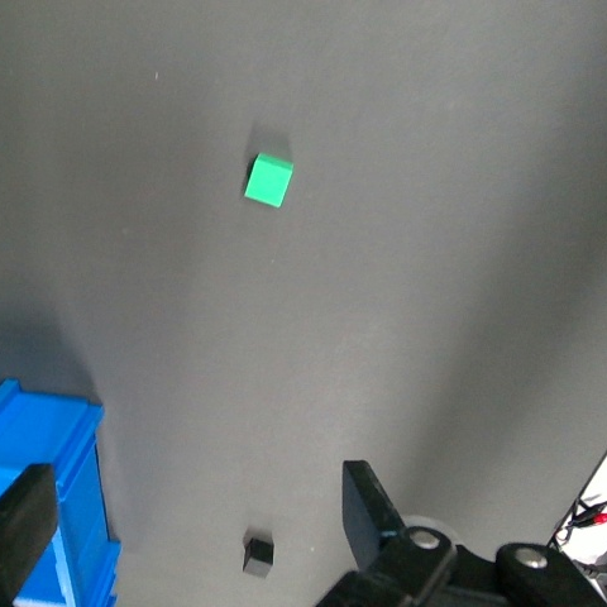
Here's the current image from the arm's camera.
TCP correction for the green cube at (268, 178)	Right 2 in / up 6 in
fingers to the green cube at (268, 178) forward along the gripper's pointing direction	12 in
